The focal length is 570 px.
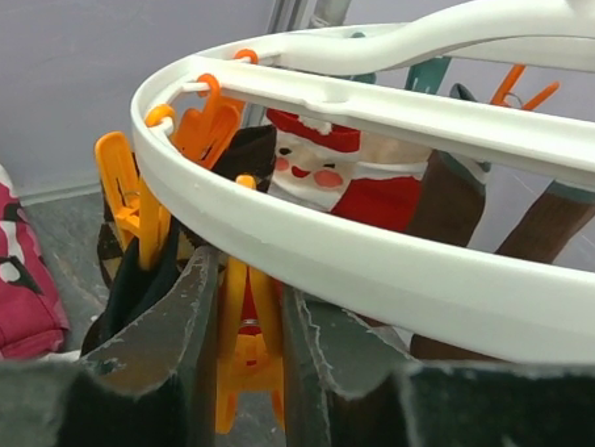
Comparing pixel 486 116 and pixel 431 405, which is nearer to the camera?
pixel 431 405

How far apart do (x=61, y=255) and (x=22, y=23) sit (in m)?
0.261

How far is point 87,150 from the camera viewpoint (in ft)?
2.467

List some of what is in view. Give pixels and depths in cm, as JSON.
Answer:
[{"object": "orange clip", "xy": [248, 338], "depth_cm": 13.7}, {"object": "red Santa sock", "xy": [321, 164], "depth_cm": 24.4}]

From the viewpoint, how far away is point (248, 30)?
76.6 cm

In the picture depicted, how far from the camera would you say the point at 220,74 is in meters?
0.222

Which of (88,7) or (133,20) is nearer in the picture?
(88,7)

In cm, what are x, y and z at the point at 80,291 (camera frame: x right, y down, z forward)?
(-23.6, 7.3, 60.6)

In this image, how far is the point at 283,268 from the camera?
0.386 feet

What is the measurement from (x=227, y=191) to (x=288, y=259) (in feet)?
0.071

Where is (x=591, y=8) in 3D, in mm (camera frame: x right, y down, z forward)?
(108, -79, 212)

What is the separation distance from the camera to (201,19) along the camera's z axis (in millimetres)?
711

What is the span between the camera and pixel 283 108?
21.2 cm

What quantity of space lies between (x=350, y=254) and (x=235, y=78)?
0.131m

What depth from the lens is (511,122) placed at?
16.1 cm

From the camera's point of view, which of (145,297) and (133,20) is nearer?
(145,297)

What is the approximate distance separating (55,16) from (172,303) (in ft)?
2.002

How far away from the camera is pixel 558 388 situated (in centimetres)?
3.5
